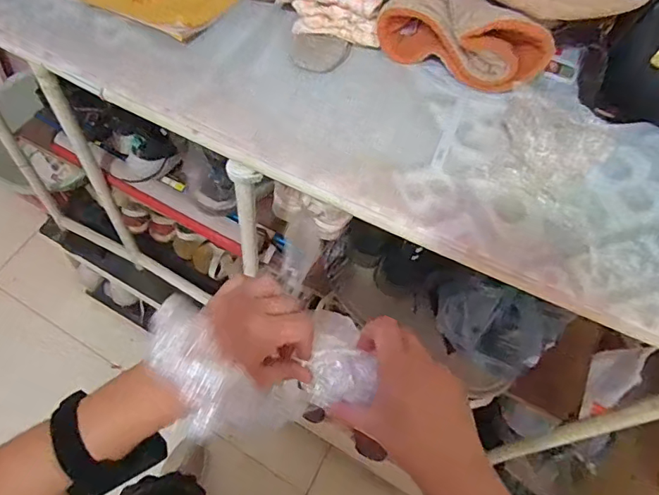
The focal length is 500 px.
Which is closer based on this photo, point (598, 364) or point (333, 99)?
point (333, 99)

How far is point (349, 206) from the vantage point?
52.7cm

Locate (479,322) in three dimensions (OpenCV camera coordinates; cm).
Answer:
(21.7, 10.9, 78.3)

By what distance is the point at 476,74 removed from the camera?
2.002 ft

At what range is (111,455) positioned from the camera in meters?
0.354

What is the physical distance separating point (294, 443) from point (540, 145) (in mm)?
1149

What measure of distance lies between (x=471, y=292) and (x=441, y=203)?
28.3 cm

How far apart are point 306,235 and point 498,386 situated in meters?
0.380

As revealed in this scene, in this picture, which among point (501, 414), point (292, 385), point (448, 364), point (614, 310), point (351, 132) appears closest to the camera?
point (292, 385)

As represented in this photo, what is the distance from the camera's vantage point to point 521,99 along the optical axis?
52.7cm

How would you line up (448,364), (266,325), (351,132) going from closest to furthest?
(266,325) → (351,132) → (448,364)

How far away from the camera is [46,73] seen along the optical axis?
623 mm

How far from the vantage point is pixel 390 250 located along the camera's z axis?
0.867 metres

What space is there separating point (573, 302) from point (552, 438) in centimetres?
42.7

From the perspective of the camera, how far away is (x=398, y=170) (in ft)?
1.807

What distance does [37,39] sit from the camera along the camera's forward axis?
0.592 m

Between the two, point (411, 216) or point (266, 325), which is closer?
point (266, 325)

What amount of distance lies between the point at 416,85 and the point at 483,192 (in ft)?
0.545

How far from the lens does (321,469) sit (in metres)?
1.396

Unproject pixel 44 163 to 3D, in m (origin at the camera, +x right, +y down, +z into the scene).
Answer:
(-0.751, -0.222, 1.219)

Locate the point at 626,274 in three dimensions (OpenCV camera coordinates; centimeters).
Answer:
(27.8, 2.4, 51.8)

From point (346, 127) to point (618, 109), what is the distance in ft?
1.051

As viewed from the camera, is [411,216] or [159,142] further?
[159,142]
